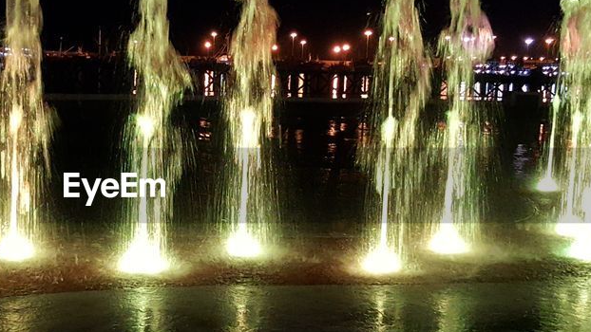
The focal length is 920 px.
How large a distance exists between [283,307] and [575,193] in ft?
35.9

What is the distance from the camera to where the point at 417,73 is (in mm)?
15522

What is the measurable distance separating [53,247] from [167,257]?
1.54m

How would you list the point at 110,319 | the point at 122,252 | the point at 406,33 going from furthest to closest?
the point at 406,33 > the point at 122,252 > the point at 110,319

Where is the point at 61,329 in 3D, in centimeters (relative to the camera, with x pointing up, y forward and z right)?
(-140, 768, -200)

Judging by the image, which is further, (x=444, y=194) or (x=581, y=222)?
(x=444, y=194)

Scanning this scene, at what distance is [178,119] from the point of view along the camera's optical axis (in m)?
35.8

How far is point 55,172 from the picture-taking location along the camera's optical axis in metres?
19.7

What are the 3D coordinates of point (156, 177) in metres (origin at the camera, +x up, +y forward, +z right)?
(-0.24, 18.69, -2.86)

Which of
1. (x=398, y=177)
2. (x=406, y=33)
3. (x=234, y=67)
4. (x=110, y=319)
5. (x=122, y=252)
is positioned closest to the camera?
(x=110, y=319)

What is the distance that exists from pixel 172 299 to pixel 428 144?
21637 mm

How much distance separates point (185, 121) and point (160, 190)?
18.2 metres

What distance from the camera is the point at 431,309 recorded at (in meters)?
8.83

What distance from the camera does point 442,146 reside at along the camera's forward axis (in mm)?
29091

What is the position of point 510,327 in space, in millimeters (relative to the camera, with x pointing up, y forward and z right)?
(-1434, 8277, 1893)

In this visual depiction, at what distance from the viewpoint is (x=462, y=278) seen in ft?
33.3

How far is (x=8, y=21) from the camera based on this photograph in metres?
13.9

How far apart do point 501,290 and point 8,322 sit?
16.3ft

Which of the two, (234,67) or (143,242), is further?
(234,67)

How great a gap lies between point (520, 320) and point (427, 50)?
1376 cm

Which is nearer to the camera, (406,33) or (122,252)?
(122,252)

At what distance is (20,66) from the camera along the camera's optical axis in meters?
14.7

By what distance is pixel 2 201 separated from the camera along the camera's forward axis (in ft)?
49.4
